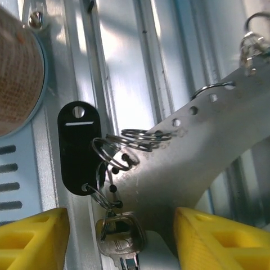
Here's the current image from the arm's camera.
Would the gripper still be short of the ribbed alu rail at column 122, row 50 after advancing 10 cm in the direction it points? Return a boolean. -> false
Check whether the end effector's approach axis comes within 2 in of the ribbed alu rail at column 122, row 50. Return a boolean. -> false
